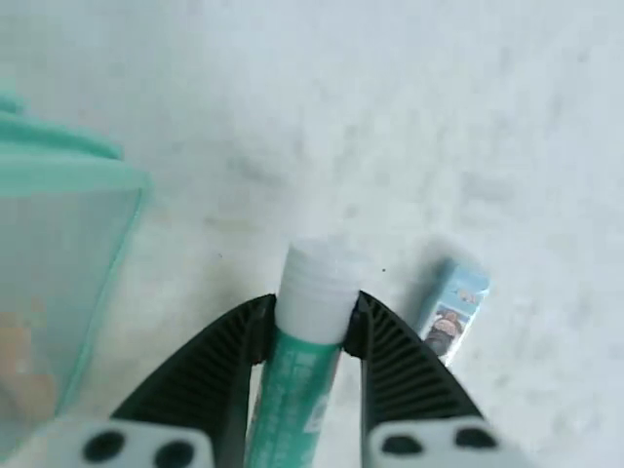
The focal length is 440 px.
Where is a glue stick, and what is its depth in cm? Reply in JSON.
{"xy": [309, 292], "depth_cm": 12.2}
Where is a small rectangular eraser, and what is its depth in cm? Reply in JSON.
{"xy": [450, 310], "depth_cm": 15.9}
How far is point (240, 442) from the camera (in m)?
0.090
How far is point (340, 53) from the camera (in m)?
0.164
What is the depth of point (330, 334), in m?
0.125
